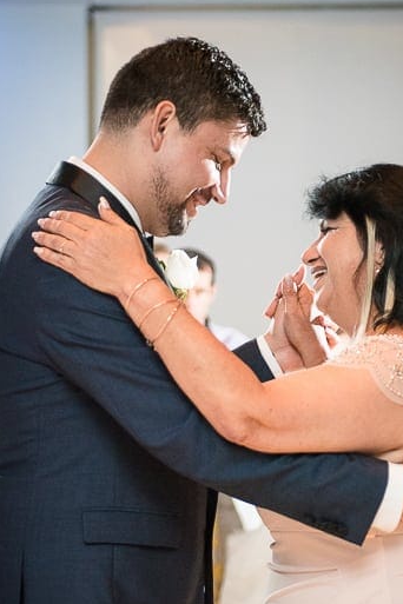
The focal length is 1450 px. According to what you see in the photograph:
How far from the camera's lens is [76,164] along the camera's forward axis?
83.5 inches

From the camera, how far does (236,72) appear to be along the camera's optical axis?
2.20 m

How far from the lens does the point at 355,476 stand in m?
1.99

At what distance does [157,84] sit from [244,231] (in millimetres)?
3877

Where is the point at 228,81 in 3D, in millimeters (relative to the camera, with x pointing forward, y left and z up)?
(2172, -40, 325)

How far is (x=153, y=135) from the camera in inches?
84.5

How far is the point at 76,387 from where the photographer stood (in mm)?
2014

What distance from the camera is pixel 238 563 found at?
14.2 feet

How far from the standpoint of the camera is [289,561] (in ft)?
7.27

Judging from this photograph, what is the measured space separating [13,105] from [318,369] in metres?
4.21

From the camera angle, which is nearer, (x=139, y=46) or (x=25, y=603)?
(x=25, y=603)

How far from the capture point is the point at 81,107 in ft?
19.8

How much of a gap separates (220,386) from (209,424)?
2.2 inches

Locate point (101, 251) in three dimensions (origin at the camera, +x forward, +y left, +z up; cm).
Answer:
(198, 13, 7)

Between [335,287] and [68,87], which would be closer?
[335,287]

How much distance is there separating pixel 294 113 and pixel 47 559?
14.0 feet

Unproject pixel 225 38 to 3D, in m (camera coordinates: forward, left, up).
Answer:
(6.03, -0.10, 1.08)

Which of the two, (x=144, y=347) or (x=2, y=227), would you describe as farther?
(x=2, y=227)

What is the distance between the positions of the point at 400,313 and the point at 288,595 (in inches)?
18.2

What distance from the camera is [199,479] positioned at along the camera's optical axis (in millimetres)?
1970

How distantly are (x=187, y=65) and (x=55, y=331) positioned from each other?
0.46m
